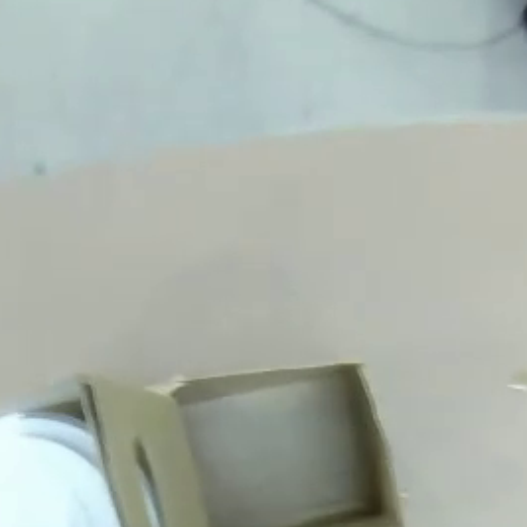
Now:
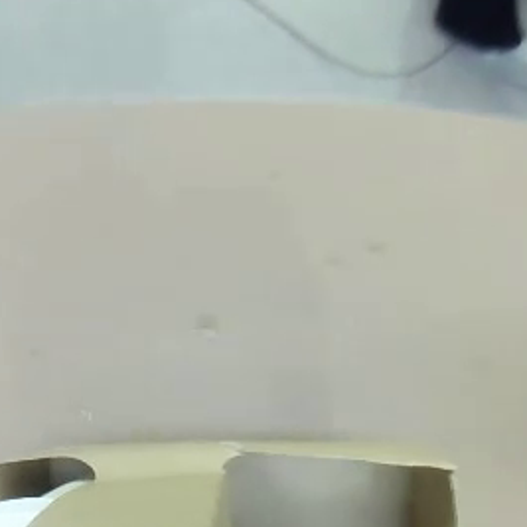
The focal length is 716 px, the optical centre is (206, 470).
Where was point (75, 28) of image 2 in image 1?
[148, 39]
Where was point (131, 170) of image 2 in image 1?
[396, 198]
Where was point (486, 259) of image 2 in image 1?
out of view
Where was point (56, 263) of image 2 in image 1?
[331, 314]
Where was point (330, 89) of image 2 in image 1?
[426, 73]
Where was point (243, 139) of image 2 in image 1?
[508, 154]
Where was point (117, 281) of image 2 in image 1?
[406, 329]
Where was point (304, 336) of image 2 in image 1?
out of view
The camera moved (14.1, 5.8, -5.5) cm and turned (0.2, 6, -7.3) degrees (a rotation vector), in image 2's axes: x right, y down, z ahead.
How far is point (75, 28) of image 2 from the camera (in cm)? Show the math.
In image 1: (148, 39)
Lens distortion: too large to triangulate
Depth by eye ≈ 130.4 cm
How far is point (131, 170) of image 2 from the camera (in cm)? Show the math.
In image 1: (396, 198)
Lens distortion: too large to triangulate
Depth by eye ≈ 45.7 cm
